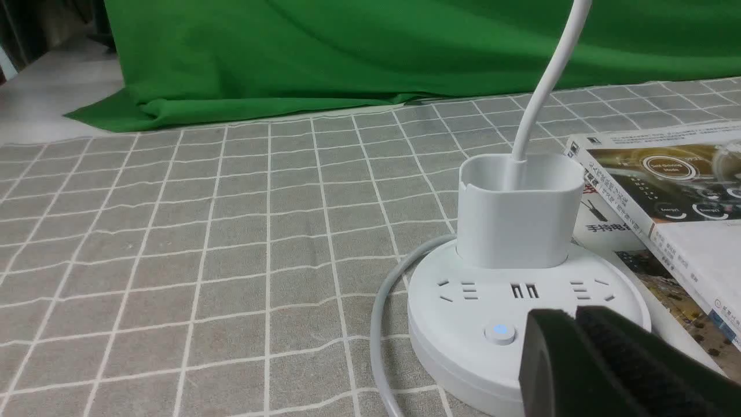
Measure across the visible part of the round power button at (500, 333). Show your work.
Real span ≈ 1.6 cm
Edges: (484, 333), (516, 333)
Span in the image = 516 - 484 = 32 px
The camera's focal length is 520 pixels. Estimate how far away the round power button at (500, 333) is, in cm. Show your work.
Distance = focal length * real span / span in the image = 520 * 1.6 / 32 = 26.0 cm
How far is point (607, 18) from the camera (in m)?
0.613
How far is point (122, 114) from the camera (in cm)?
63.1
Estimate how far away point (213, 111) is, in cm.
60.3
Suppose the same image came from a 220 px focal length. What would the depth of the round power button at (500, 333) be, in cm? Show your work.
Distance = focal length * real span / span in the image = 220 * 1.6 / 32 = 11.0 cm
